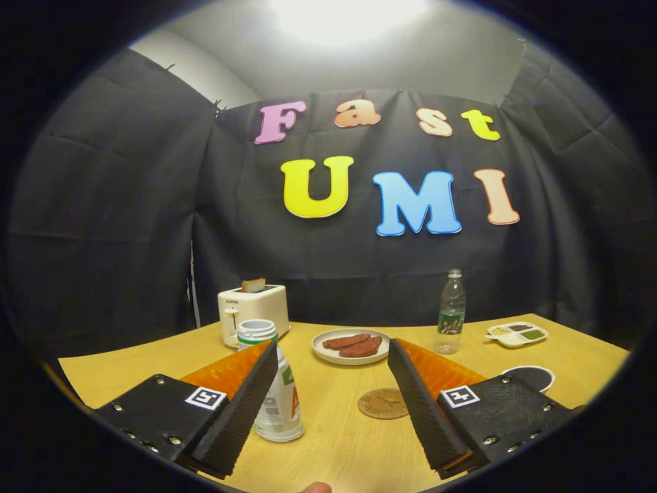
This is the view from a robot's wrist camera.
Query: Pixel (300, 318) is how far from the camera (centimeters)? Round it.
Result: 80 centimeters.
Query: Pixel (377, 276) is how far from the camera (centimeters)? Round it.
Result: 77 centimeters.
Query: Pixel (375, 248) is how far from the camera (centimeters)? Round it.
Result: 78 centimeters.
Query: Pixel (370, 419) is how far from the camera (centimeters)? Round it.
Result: 19 centimeters.
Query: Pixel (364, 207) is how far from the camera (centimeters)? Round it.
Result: 81 centimeters.
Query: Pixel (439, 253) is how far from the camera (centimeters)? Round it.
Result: 74 centimeters.
